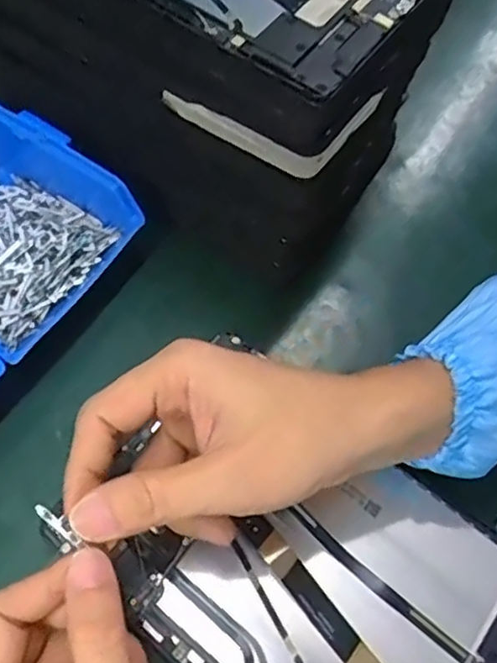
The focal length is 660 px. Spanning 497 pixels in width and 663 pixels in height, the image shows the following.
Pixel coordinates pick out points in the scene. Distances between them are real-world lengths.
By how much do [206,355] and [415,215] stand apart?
9.77 inches

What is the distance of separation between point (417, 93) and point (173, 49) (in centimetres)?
26.4

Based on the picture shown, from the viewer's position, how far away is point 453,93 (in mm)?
516

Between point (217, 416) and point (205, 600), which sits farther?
point (205, 600)

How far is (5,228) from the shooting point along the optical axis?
1.364 feet

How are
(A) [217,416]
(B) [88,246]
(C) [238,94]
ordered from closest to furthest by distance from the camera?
(A) [217,416] → (C) [238,94] → (B) [88,246]

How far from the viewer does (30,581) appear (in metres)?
0.257

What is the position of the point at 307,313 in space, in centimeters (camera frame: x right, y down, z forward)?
(3.7, -1.2, 42.6)

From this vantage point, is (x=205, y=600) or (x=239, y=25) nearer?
(x=239, y=25)

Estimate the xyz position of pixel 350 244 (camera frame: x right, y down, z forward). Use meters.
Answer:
(0.067, -0.059, 0.446)

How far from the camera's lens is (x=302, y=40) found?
290mm

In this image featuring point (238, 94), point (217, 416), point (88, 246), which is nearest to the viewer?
point (217, 416)

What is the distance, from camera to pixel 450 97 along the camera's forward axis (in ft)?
1.691

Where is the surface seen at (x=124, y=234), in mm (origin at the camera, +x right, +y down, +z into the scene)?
(-77, -60, 401)

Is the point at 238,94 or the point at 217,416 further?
the point at 238,94

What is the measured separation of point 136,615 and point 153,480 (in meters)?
0.102

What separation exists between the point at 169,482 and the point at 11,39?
0.943ft

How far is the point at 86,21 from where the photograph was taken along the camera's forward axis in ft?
1.088

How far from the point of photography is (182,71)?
31.4 centimetres

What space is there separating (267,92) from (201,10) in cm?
5.1

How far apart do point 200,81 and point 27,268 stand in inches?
6.38

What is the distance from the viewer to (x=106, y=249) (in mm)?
399

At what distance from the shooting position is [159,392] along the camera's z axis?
270 millimetres
